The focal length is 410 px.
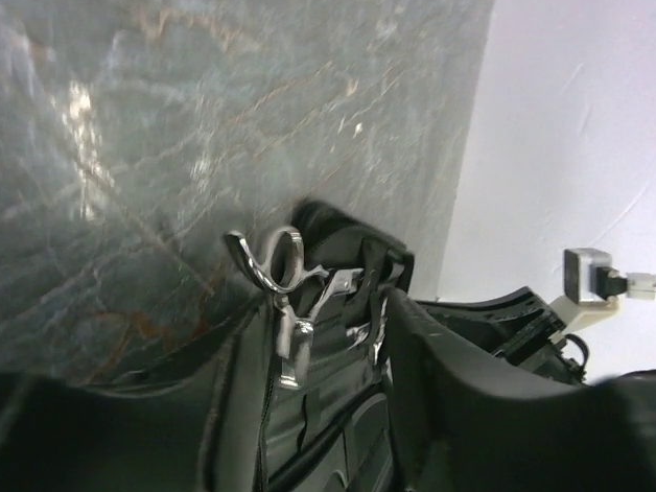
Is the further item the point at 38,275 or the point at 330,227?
the point at 330,227

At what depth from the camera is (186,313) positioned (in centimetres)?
11.9

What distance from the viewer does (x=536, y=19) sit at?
59.8 centimetres

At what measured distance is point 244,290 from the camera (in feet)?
0.478

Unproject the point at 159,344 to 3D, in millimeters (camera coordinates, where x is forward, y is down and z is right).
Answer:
(111, 27, -46)

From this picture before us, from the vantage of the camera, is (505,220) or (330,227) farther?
(505,220)

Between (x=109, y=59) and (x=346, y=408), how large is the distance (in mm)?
244

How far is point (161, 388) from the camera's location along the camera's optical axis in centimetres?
6.5

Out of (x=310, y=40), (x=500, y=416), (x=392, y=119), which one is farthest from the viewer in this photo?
(x=392, y=119)

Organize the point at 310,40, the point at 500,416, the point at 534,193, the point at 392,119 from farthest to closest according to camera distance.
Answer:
the point at 534,193, the point at 392,119, the point at 310,40, the point at 500,416

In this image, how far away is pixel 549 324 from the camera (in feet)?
1.002

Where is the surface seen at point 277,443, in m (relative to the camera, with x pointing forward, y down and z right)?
(0.184, 0.089, -0.023)

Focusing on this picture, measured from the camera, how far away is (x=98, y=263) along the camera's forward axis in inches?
3.49

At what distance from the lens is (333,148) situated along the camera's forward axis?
18.8cm

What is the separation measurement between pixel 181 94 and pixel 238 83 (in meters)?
0.023

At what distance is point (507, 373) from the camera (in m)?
0.075

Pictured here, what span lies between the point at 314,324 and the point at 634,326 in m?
0.696

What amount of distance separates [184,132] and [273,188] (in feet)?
0.159

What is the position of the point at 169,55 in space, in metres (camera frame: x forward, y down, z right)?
(0.093, -0.043, -0.036)

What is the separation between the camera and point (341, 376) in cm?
25.8

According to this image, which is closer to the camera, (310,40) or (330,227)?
(310,40)

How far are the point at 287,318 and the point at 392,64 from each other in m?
0.167

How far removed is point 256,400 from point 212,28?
10.0cm
